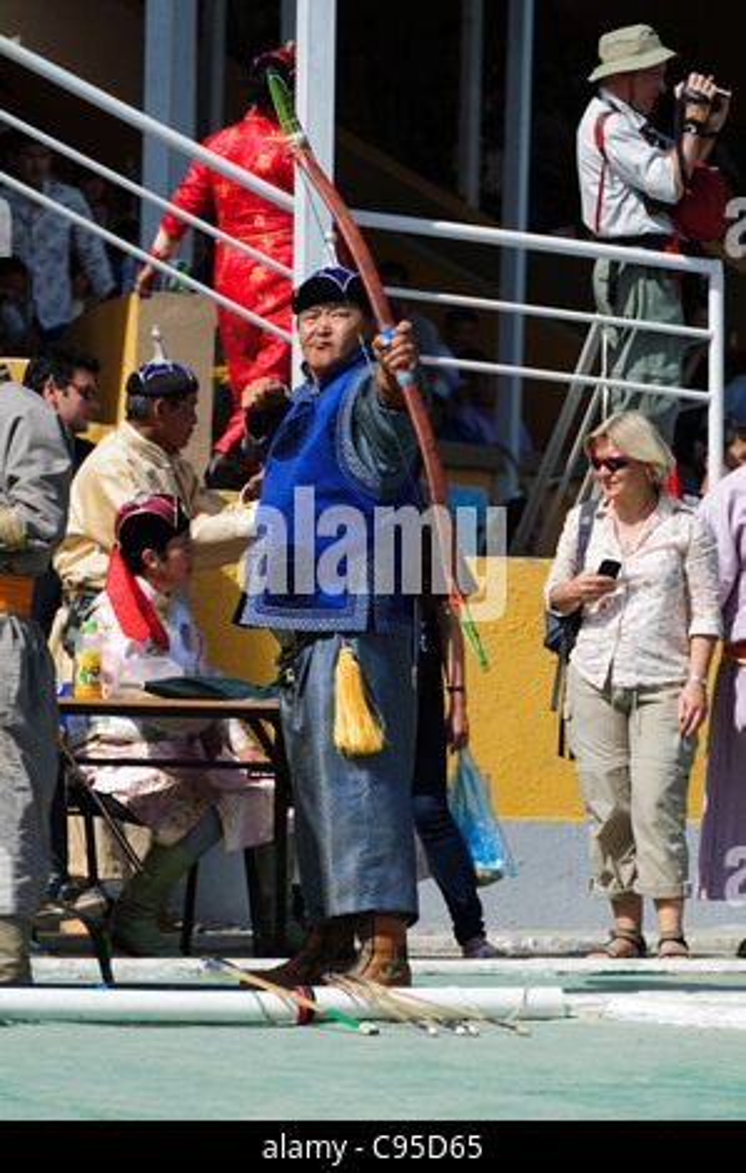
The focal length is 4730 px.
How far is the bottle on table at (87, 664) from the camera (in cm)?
1407.0
